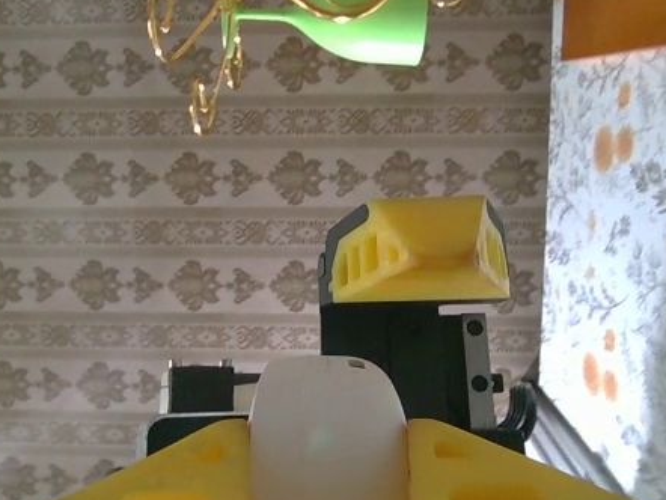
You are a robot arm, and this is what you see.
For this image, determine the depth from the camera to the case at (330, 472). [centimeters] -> Maybe 8.6 centimeters.
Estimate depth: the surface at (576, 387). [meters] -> Its depth is about 0.580 meters.
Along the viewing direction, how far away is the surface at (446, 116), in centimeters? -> Its depth is about 73.1 centimeters.
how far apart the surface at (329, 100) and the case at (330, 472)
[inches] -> The distance is about 26.9 inches.
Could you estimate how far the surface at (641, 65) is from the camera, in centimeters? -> I'd estimate 44.0 centimeters.
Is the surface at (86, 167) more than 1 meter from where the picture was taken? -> No
